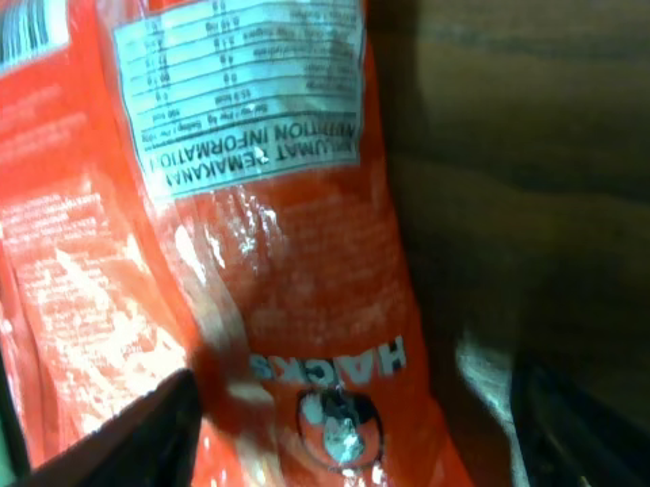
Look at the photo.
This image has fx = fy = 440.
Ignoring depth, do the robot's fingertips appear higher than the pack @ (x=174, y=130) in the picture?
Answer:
no
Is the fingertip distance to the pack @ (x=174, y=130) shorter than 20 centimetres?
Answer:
yes
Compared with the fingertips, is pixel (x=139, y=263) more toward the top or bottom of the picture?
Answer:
top
